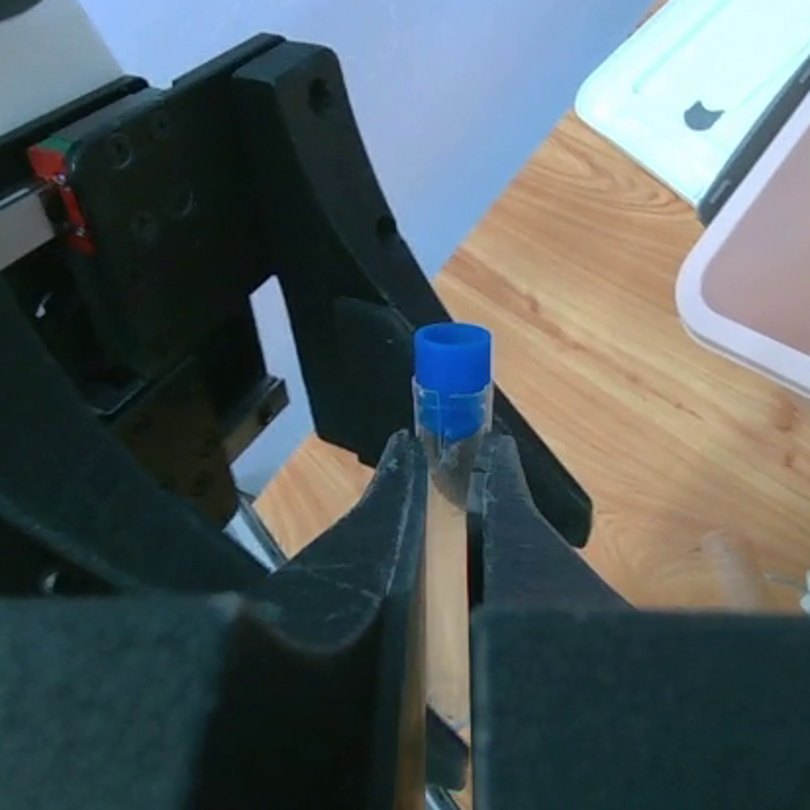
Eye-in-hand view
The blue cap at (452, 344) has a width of 0.5 inches.
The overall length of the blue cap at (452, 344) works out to 0.7 inches.
